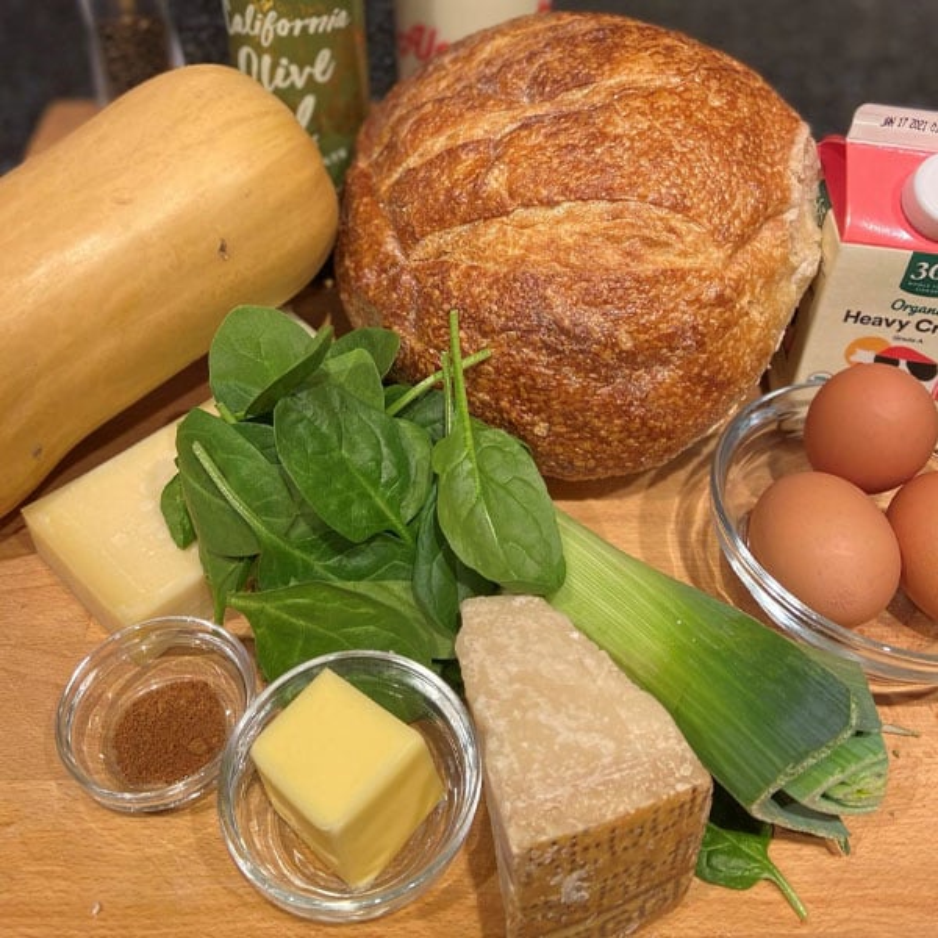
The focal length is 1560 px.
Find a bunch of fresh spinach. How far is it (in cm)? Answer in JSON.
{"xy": [352, 494], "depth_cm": 48.8}
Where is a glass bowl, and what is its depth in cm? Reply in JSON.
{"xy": [293, 854], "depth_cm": 47.4}
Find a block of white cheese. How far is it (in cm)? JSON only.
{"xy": [576, 774], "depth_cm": 43.3}
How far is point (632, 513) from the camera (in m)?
0.57
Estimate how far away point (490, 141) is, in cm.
52.8
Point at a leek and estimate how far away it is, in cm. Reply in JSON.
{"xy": [733, 690], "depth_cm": 46.8}
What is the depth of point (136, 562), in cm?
52.4
